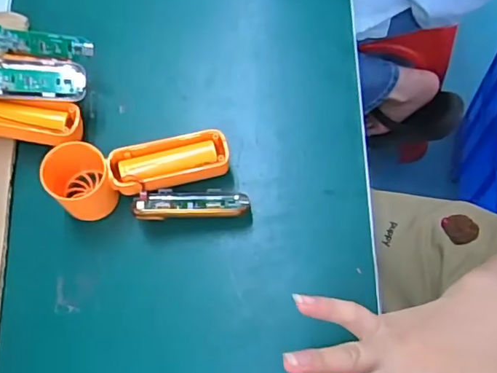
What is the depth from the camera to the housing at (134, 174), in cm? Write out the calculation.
Edges: (40, 184), (229, 168)
True size across the view ~ 14.0 cm
Size in pixels = sqrt((229 - 40)**2 + (184 - 168)**2) = 190 px
Focal length ~ 500 px
Distance from the camera = focal length * true size / size in pixels = 500 * 14.0 / 190 = 36.8 cm
